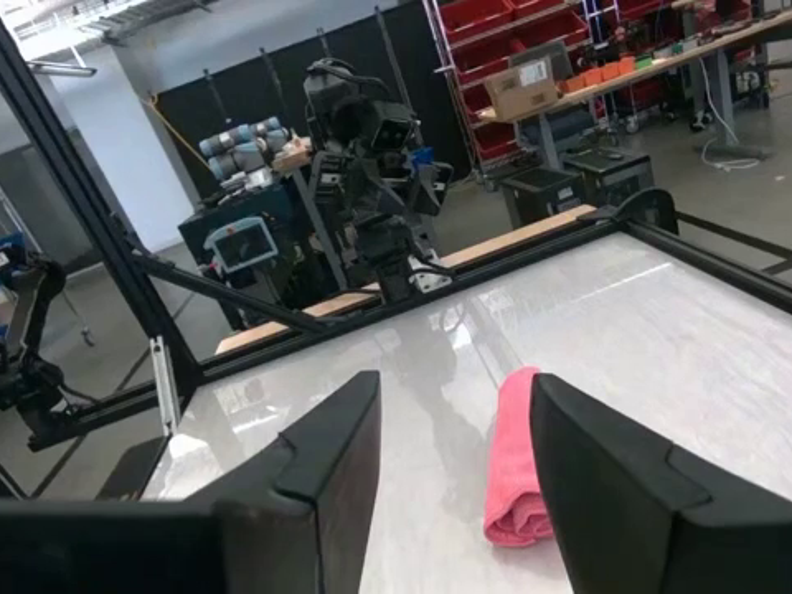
Input: Tell me which way, left or right, the TCP should go for the towel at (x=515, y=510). Answer in JSON.
Output: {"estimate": "right"}
Input: How far above or below the gripper's pointing line is the towel in the wrist camera image? (in m) Answer in JSON. Use signs: + is down.
Output: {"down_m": 0.226}
Input: Along the gripper's forward direction, how far do the fingertips have left to the towel? (in m) Answer in JSON.
Output: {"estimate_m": 0.213}
